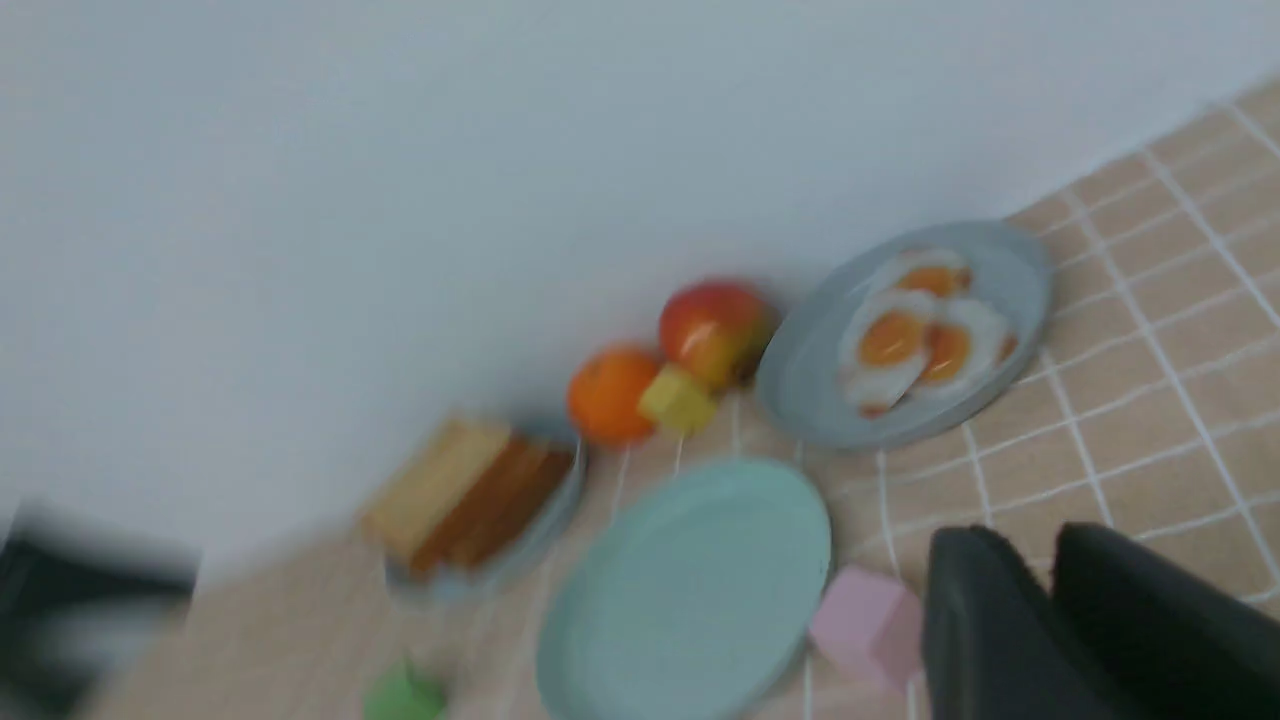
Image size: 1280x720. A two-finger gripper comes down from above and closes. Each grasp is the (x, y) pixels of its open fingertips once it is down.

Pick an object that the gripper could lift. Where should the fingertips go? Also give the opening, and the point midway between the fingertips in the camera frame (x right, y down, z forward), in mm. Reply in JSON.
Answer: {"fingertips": [[804, 668], [934, 583]], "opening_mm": 69, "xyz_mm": [94, 111, 405]}

